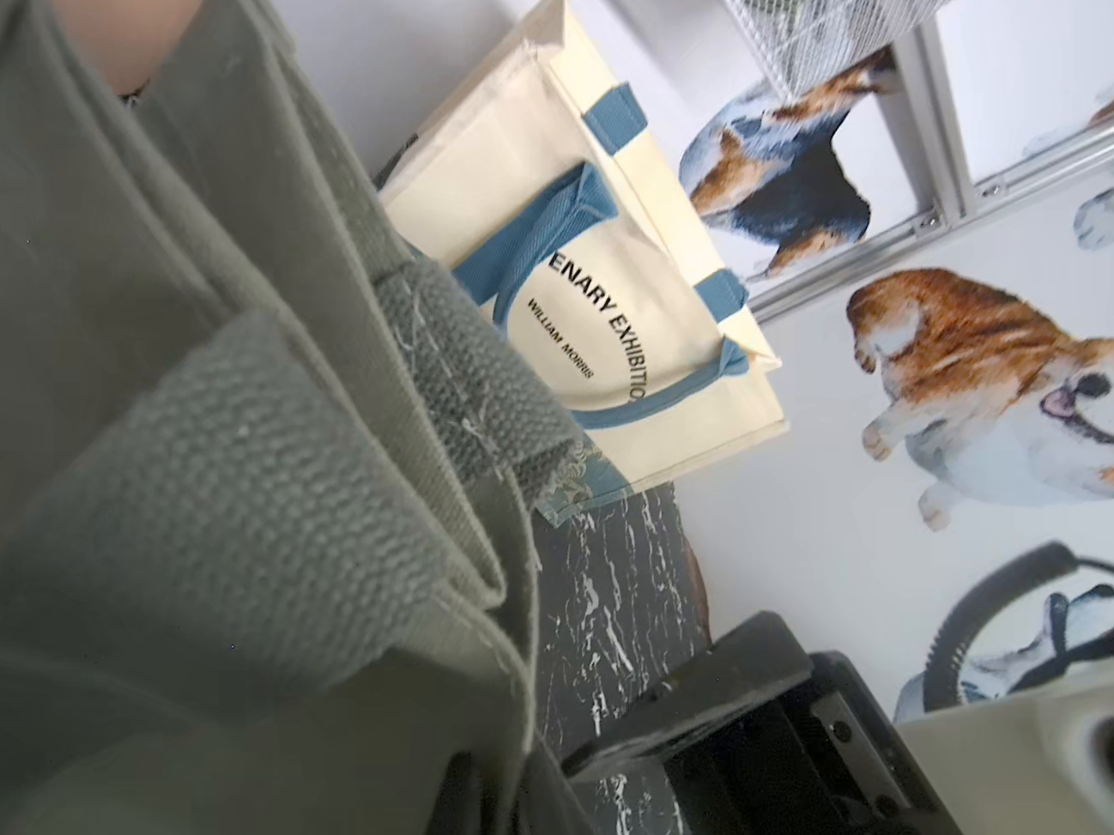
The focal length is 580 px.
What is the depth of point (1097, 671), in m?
0.12
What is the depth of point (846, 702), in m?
0.17
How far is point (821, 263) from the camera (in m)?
0.79
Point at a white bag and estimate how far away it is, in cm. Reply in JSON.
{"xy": [534, 190], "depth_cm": 36.6}
